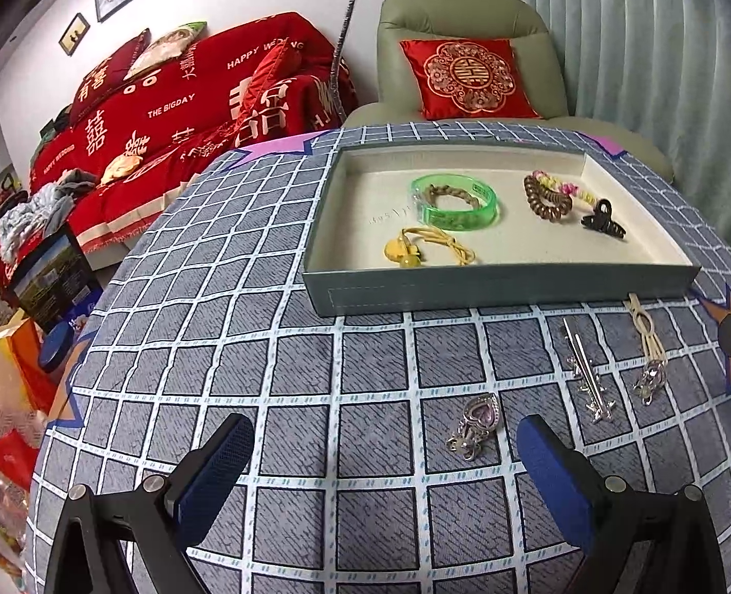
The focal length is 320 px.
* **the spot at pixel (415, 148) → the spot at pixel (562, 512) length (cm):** 33.0
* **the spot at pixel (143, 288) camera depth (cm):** 25.0
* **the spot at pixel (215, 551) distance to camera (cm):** 9.9
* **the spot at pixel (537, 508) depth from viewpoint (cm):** 9.8
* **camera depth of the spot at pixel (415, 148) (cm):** 30.8
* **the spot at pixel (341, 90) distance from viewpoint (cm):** 119.2
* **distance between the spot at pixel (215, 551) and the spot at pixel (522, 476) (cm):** 14.7
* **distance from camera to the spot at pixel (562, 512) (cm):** 5.9
